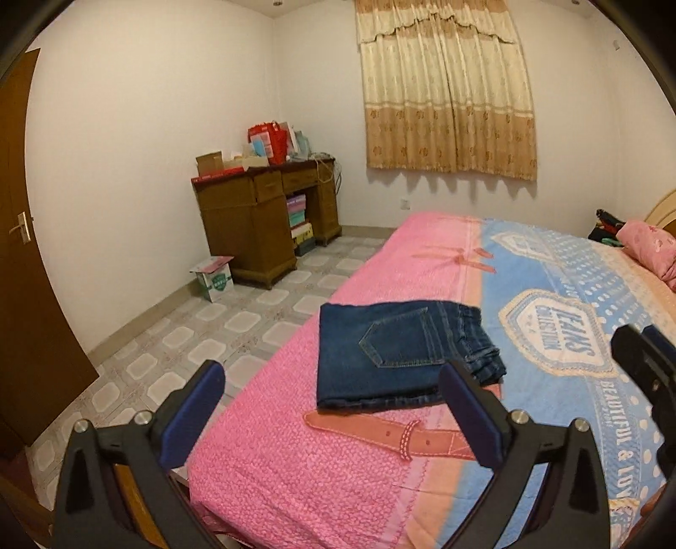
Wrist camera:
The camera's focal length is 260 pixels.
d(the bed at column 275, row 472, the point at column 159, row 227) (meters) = 1.61
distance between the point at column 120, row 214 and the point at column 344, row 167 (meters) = 1.85
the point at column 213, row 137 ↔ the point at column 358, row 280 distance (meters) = 1.68
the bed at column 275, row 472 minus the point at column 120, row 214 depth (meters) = -0.82
